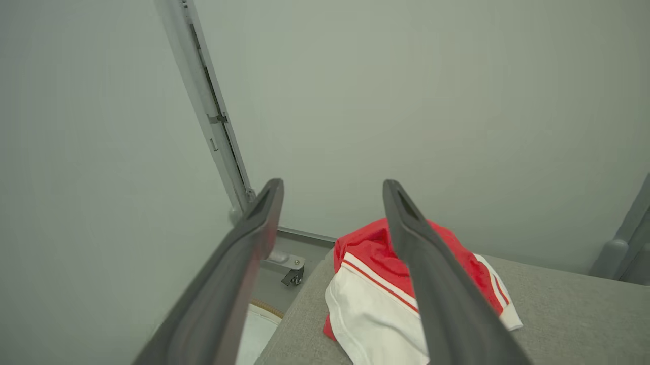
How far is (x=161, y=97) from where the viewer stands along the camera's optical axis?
53.0cm

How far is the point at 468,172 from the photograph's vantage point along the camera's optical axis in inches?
21.15

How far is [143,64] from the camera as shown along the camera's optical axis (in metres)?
0.49

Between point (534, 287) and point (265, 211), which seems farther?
point (534, 287)

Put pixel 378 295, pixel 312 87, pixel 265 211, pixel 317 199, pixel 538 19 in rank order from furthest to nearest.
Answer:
1. pixel 317 199
2. pixel 312 87
3. pixel 538 19
4. pixel 378 295
5. pixel 265 211

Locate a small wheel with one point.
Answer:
(296,279)

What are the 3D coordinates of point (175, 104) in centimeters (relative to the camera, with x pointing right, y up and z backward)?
(-34.3, 16.0, -56.1)

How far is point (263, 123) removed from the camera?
0.72 m

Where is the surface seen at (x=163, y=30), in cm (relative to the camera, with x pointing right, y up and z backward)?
(-35.0, 31.2, -52.0)

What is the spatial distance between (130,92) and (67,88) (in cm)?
9.8

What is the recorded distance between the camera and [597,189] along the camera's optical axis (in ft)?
1.46

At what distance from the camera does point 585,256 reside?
509 mm

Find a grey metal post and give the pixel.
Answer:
[203, 102]

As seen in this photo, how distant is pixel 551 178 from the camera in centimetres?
47.2

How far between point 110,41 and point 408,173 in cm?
66.7

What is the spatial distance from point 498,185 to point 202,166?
0.70 meters

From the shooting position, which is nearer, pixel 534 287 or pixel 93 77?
pixel 534 287

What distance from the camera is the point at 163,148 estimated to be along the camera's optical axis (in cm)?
54.3

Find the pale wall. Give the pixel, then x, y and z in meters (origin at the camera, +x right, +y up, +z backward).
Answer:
(431, 76), at (0.212, 0.193, -0.483)

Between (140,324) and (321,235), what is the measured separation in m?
0.53
